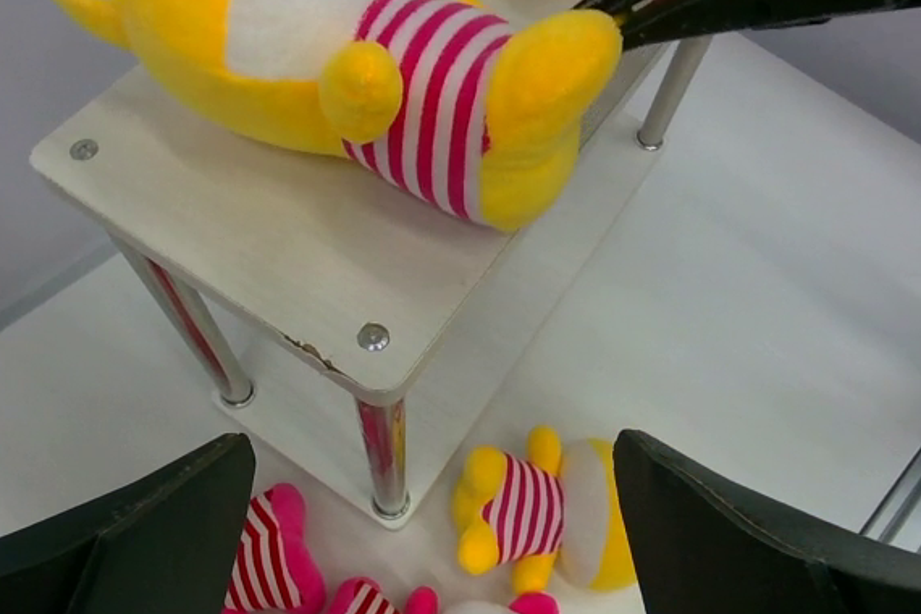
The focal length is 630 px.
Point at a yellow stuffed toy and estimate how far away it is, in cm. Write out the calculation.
Location: (532, 511)
Edges: (533, 431), (548, 580)
Span in pixels = √((548 − 533)² + (580 − 431)²) = 150 px
Actual span ≈ 11.9 cm
Depth = focal length × actual span / span in pixels = 630 × 11.9 / 150 = 50.0 cm
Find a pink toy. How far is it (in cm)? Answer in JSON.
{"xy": [277, 576], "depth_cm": 46.4}
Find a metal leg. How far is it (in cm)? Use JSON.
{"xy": [689, 52], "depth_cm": 55.5}
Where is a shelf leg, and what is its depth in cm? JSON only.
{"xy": [380, 422], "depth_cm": 30.1}
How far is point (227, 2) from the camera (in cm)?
20.6
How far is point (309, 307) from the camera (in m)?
0.245
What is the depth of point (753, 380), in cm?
61.6
